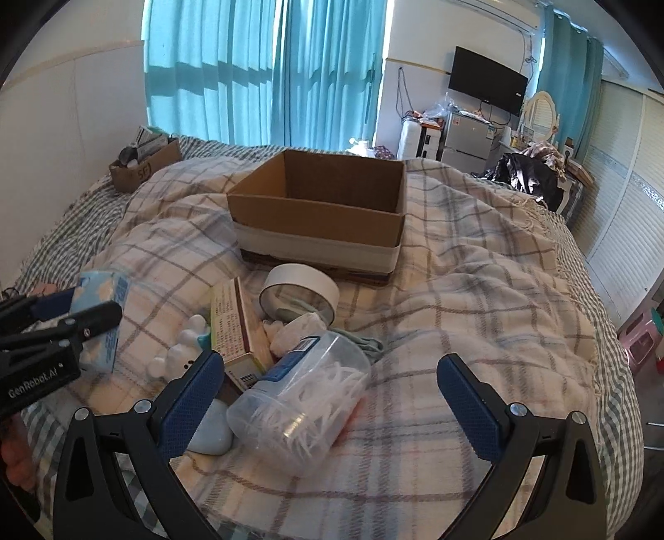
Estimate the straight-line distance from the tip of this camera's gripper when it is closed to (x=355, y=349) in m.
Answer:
0.04

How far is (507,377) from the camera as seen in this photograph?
14.0 centimetres

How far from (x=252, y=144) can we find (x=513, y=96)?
7.545 feet

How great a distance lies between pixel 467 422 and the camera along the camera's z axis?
7.2 centimetres

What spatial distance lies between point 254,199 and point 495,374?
299 mm

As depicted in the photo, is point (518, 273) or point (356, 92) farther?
point (356, 92)

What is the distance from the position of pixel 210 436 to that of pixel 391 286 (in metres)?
0.27

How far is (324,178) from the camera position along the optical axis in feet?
1.43

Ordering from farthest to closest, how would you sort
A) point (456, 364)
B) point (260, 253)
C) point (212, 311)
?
point (260, 253) → point (212, 311) → point (456, 364)

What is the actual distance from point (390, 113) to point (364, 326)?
88.71 inches

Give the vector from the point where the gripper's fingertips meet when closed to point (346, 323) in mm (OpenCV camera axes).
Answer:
(15, 12, 148)

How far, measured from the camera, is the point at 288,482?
0.12m

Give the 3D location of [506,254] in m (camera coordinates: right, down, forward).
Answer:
(0.275, -0.039, 0.334)

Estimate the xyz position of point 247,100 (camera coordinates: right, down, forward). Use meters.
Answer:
(-0.600, -1.276, 1.431)

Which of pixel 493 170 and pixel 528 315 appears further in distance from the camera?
pixel 493 170

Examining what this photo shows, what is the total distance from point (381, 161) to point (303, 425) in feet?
1.31

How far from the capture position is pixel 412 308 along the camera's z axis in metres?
0.24

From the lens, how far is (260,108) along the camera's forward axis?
65.46 inches

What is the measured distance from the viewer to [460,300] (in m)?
0.24

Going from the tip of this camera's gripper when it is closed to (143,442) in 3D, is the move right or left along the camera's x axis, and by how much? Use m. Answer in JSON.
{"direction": "left", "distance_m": 0.050}

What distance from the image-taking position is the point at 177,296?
0.768 ft

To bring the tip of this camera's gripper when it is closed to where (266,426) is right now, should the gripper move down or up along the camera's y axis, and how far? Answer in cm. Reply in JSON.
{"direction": "down", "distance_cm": 4.2}

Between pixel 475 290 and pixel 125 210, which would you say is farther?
pixel 125 210

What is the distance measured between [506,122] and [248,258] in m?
2.53

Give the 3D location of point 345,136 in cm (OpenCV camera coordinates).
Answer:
(12.6, -135.5, 215.9)

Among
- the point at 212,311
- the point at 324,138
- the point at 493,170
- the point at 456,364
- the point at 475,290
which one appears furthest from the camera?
the point at 324,138

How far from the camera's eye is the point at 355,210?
270mm
